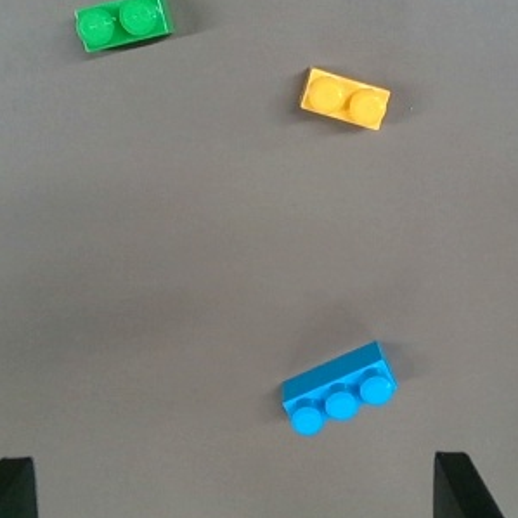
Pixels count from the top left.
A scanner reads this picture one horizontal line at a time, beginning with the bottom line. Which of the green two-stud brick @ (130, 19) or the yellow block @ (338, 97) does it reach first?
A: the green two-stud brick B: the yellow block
B
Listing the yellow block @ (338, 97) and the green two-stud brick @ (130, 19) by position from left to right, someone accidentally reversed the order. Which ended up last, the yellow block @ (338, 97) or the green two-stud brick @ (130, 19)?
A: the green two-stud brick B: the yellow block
A
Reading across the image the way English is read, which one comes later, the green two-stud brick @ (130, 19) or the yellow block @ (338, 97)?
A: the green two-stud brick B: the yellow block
B
